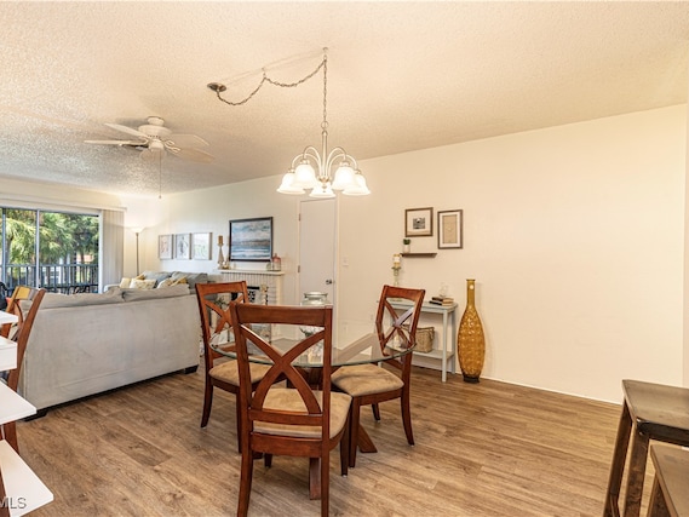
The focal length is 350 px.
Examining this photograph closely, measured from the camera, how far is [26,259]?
604 centimetres

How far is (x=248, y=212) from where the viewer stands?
571 centimetres

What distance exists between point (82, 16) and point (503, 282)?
3732mm

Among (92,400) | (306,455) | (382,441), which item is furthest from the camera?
(92,400)

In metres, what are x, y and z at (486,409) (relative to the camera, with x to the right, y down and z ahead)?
(1.13, 1.21, 2.89)

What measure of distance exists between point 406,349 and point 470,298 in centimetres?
173

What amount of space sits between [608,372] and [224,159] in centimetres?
455

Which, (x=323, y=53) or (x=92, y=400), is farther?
(x=92, y=400)

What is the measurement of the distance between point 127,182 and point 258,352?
202 inches

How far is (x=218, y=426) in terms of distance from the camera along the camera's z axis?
248 cm

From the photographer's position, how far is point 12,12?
1712 millimetres

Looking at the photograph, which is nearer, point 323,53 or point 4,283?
point 323,53

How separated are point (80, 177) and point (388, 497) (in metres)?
6.15

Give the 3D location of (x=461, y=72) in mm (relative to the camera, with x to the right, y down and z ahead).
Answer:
(760, -1215, 2348)

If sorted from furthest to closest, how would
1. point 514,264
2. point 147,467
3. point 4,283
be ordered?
1. point 4,283
2. point 514,264
3. point 147,467

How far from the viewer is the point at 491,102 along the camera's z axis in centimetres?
281

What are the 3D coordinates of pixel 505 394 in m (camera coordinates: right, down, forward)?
(1.43, 1.21, 3.24)

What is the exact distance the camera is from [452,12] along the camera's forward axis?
178cm

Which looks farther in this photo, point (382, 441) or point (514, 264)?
point (514, 264)

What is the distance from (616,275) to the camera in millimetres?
3105

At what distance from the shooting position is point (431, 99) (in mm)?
2767

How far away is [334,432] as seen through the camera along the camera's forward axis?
5.29 ft

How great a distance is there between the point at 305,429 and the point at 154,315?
2.36 metres
